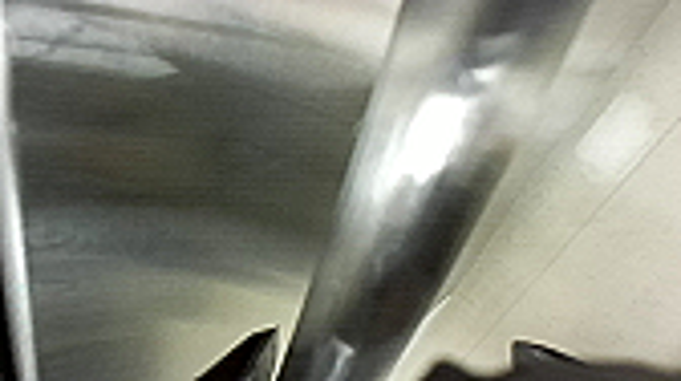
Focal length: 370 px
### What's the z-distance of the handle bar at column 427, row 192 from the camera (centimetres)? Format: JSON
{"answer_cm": 10.2}

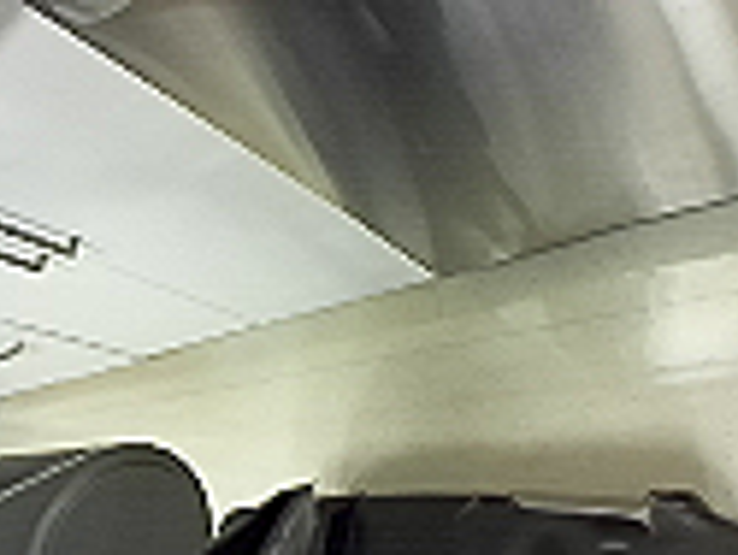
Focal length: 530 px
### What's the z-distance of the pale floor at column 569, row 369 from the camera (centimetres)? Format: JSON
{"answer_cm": 82.8}

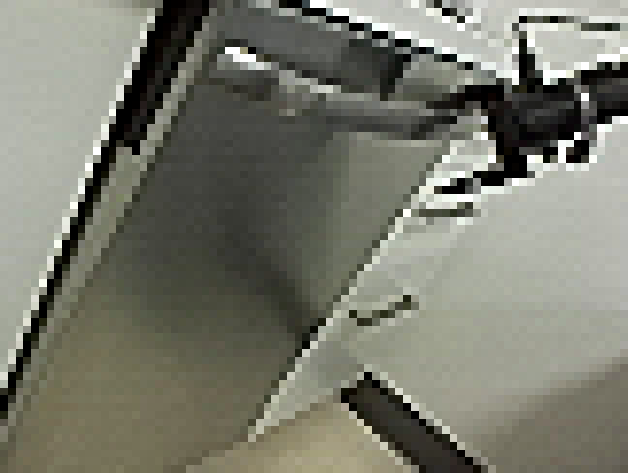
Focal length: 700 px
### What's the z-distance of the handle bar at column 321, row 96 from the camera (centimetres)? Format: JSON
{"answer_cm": 57.5}

